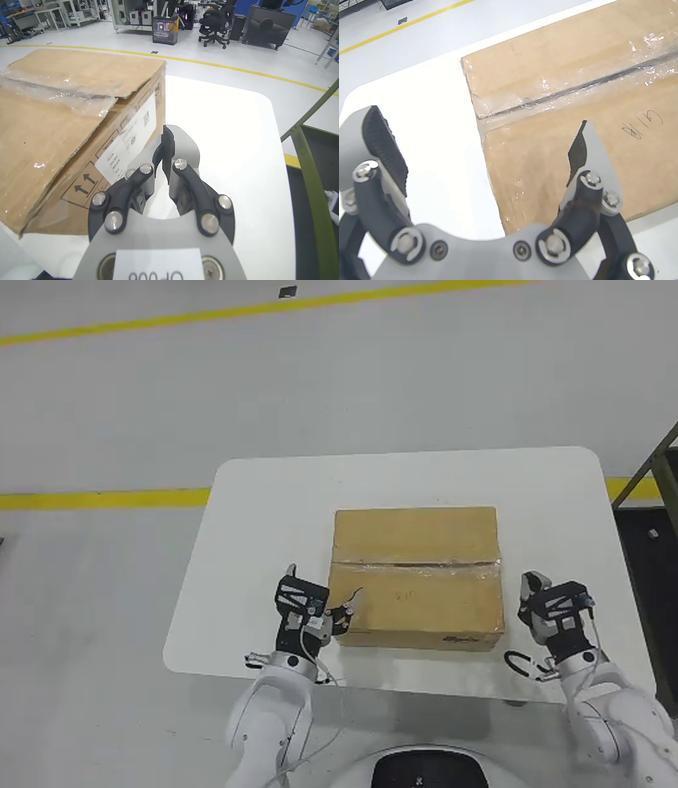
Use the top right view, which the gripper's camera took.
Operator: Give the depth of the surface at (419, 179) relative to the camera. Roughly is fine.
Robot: approx. 37 cm
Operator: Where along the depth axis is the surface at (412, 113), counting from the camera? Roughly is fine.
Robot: approx. 45 cm
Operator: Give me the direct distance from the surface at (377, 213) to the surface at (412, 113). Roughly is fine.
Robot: approx. 44 cm
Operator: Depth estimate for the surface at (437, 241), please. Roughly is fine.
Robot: approx. 6 cm
